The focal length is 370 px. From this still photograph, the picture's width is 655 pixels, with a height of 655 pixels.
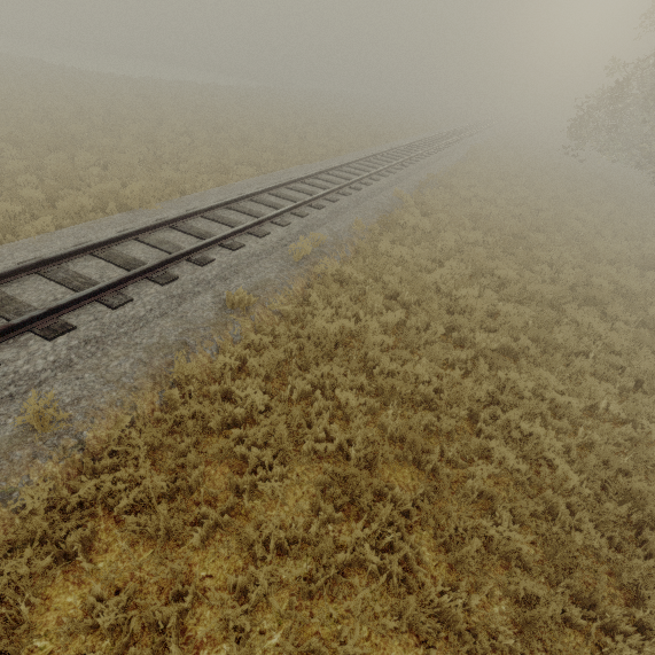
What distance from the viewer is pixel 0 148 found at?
13.9m

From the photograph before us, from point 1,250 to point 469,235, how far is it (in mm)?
12751

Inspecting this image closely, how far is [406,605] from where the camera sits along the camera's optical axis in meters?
3.67

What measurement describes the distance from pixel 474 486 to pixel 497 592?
1237 millimetres

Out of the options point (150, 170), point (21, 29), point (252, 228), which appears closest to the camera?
point (252, 228)

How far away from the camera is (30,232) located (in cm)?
892

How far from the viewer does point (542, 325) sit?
28.2ft

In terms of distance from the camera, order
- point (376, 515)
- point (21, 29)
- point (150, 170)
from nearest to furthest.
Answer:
point (376, 515) < point (150, 170) < point (21, 29)

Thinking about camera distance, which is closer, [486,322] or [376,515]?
[376,515]

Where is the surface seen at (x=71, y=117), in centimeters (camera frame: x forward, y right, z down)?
(1839, -1216, -998)

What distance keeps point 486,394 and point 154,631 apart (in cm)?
555

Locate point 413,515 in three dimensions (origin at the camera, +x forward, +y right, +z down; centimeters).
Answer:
(457, 111, 242)

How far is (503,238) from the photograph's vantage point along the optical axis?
12.3m

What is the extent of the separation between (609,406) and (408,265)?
226 inches

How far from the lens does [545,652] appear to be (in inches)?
147

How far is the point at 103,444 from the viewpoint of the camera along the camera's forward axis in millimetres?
4780

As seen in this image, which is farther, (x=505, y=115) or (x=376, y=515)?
(x=505, y=115)

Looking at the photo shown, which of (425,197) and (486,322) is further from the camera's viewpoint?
(425,197)

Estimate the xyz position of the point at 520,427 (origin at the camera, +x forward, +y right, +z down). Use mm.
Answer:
(6199, 3361, 1741)

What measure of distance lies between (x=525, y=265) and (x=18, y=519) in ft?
42.7

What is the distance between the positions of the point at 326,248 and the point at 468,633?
8678mm

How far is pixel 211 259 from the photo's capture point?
8.36m
